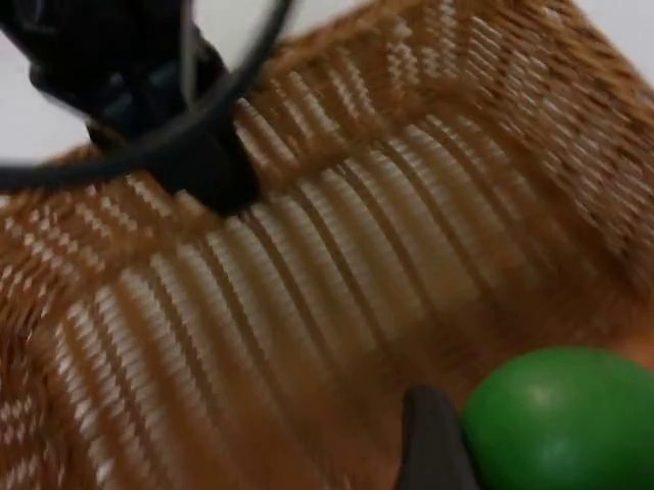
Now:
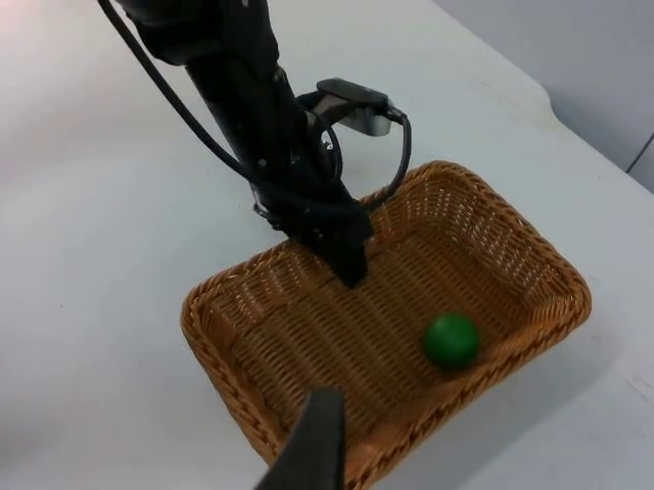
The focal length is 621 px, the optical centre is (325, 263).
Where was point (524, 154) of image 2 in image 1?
out of view
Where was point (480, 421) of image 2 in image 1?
out of view
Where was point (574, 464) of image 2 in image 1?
out of view
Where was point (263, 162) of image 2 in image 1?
moved
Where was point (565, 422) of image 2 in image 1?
out of view
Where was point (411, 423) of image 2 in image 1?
out of view
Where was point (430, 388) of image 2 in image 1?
out of view
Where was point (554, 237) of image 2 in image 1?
out of view
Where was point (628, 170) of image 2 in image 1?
out of view
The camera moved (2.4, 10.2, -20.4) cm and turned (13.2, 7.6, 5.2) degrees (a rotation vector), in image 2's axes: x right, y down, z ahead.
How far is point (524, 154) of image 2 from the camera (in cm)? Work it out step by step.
Same point in image 1: out of view, so can't triangulate
Depth ≈ 68.1 cm
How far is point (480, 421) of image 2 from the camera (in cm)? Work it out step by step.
Same point in image 1: out of view, so can't triangulate
Depth ≈ 50.6 cm
